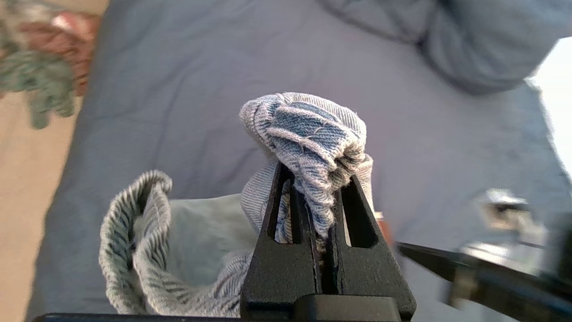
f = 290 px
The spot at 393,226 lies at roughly 59 centimeters from the camera.
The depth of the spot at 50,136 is 90 centimeters.
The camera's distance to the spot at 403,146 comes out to 70 centimeters.
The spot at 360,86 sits 69 centimeters from the camera.
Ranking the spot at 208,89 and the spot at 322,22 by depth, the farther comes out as the spot at 322,22.
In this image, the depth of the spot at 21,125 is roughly 86 centimeters.
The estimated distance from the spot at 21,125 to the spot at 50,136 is 7 centimeters.
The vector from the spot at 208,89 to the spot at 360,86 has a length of 37 centimeters.
